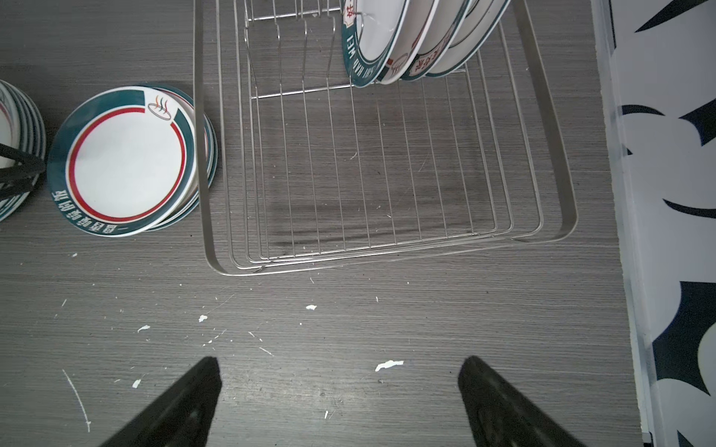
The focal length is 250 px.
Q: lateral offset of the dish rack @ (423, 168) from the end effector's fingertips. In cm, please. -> Something like 11.1 centimetres to the right.
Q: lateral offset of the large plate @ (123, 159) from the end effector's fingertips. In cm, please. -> Something like 26.7 centimetres to the left.
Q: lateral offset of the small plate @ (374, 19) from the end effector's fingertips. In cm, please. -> Something like 3.2 centimetres to the right.
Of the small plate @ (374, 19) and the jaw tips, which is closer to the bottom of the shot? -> The jaw tips are closer to the bottom edge than the small plate @ (374, 19).
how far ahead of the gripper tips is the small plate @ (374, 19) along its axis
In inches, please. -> 8.4 inches or so.
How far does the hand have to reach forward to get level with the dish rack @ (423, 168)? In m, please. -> I'd say 0.261 metres.
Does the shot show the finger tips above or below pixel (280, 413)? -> In the shot, the finger tips are above pixel (280, 413).
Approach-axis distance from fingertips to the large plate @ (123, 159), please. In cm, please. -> Close to 25.4 centimetres.
